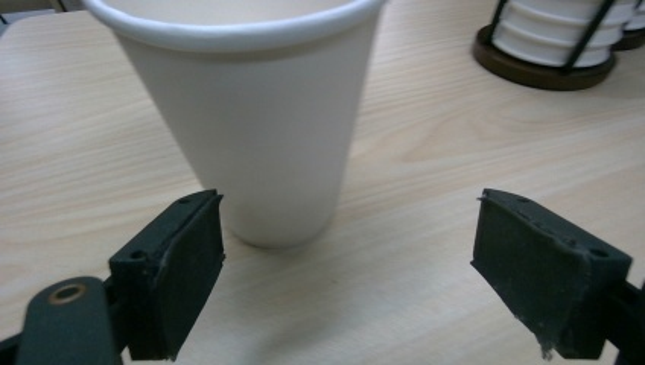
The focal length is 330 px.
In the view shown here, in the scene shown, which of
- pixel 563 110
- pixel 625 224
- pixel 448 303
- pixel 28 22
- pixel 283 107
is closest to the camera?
pixel 283 107

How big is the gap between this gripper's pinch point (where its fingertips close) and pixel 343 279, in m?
0.048

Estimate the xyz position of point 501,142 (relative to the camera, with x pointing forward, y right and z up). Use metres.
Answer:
(0.210, 0.114, 0.026)

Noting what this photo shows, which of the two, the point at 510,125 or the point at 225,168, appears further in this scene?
the point at 510,125

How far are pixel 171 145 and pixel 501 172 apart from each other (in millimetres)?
202

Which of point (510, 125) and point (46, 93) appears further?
point (46, 93)

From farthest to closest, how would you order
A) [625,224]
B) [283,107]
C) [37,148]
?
[37,148] > [625,224] > [283,107]

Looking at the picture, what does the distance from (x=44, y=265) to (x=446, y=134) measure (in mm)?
229

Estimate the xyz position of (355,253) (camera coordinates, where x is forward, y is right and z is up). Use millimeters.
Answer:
(155, 15, -33)

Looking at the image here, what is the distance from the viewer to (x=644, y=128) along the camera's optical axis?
8.63 inches

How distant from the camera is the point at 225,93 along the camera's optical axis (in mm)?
84

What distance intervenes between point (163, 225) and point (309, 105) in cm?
5.0

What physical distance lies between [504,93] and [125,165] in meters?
0.267

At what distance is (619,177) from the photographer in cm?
18.8

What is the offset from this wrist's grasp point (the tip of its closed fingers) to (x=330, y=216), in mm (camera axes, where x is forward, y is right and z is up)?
(54, -5, -10)

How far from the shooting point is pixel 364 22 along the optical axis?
0.287ft

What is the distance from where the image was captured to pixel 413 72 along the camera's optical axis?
272mm

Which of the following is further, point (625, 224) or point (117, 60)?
point (117, 60)

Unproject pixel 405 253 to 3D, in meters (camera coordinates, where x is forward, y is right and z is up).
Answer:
(0.155, 0.039, -0.033)

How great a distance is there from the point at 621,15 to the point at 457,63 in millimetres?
106

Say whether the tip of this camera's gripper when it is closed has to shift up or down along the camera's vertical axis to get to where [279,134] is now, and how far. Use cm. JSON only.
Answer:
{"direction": "up", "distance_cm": 2.2}

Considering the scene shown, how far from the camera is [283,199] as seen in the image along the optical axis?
12.5 centimetres

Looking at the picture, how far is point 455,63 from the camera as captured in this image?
0.284 meters

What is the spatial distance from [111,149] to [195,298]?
170 mm

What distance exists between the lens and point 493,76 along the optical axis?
26.6 centimetres

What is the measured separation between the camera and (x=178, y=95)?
87 millimetres

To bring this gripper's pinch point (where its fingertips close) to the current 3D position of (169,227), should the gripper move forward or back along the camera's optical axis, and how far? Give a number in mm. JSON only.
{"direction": "back", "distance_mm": 39}
